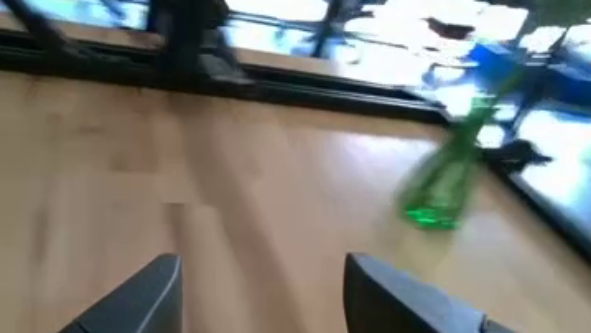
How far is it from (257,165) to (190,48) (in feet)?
0.583

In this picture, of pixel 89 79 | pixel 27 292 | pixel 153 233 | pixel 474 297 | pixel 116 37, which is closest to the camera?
pixel 27 292

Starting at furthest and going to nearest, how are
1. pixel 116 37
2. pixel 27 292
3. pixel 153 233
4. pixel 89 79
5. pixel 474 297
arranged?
pixel 116 37 > pixel 89 79 > pixel 474 297 > pixel 153 233 > pixel 27 292

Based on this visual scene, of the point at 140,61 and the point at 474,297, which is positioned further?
the point at 140,61

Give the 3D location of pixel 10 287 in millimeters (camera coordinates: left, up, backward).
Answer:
(182, -77, -320)

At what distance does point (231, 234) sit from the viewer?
43.7 centimetres

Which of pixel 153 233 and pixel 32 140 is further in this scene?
pixel 32 140

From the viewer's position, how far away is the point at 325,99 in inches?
28.44

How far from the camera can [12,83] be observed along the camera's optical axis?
54.4 centimetres

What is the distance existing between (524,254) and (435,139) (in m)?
0.233

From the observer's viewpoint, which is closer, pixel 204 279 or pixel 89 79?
pixel 204 279

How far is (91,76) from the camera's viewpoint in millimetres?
603

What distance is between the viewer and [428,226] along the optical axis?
542 millimetres

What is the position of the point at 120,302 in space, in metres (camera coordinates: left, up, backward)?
(0.027, -0.021, -0.079)

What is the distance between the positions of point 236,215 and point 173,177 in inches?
2.82

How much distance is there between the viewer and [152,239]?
40.1 cm

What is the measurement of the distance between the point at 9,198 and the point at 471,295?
1.259ft

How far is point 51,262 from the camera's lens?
0.349 m

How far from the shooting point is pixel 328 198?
1.750 feet

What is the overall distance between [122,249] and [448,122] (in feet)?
1.804

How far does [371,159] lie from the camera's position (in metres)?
0.639

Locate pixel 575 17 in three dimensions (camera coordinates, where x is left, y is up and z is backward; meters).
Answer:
(-0.225, 0.121, -0.472)

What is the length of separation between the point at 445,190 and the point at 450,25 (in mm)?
3969
